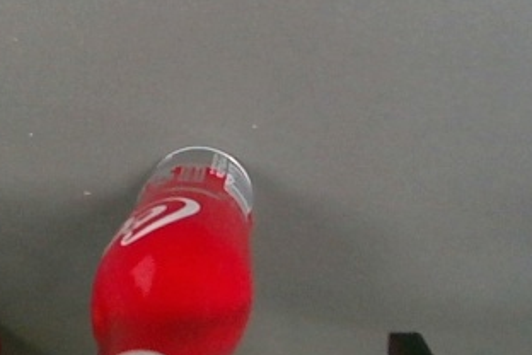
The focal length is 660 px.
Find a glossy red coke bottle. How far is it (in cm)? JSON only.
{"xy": [173, 290], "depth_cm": 19.0}
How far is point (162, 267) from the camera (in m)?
0.196
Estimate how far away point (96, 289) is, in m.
0.206
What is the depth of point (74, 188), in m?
0.320
